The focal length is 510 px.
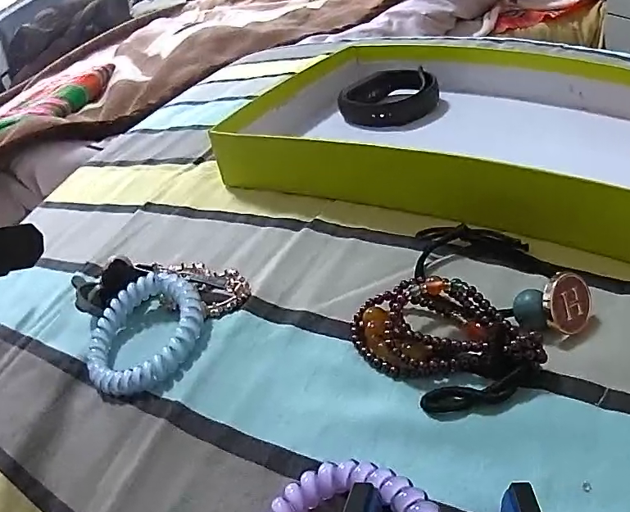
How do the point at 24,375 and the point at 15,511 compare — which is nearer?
the point at 15,511

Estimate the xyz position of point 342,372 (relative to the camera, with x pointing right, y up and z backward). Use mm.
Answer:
(8, -37, -157)

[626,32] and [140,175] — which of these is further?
[626,32]

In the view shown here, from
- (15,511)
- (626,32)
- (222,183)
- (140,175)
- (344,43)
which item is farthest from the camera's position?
(626,32)

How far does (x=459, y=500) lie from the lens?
11.3cm

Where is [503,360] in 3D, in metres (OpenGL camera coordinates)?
(0.054, -0.030, -0.136)

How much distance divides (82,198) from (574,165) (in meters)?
0.316

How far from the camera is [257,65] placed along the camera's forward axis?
490 millimetres

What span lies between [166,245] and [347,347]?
0.412ft

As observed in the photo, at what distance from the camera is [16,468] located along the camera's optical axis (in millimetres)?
160

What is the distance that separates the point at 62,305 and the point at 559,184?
0.757ft

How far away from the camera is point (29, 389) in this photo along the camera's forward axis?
0.194 meters

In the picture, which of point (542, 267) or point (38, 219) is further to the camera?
point (38, 219)

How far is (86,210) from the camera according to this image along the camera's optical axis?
31.9 cm

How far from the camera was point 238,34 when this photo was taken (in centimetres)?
81.9

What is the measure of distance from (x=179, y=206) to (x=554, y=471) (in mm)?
231

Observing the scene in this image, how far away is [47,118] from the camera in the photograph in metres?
0.650

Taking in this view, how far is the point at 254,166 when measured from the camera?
25.4 cm

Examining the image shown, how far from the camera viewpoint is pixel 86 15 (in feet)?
6.914

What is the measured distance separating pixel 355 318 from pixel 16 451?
0.146 m

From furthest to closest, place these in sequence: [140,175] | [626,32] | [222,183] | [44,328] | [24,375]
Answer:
[626,32], [140,175], [222,183], [44,328], [24,375]

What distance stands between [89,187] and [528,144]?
0.975ft

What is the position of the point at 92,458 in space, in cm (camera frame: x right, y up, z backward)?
(-8.1, -6.4, -15.4)
